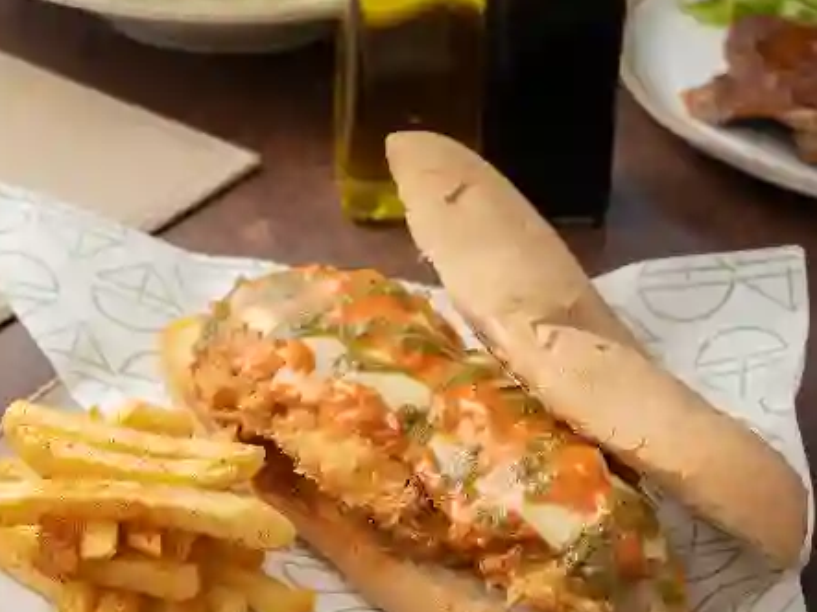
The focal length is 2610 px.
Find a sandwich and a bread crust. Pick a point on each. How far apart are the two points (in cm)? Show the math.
Sandwich: at (484, 443), depth: about 89.4 cm
Bread crust: at (467, 603), depth: about 88.2 cm
Difference in the image plane: about 5.5 cm
Depth difference = 89.4 - 88.2 = 1.2 cm
Total distance = sqrt(difference in the image plane^2 + depth difference^2) = sqrt(5.5^2 + 1.2^2) = 5.6 cm
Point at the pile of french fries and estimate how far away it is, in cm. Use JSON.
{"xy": [130, 539], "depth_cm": 85.1}
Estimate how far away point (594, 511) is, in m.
0.87
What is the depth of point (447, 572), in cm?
89.6
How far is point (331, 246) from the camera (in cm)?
115.4
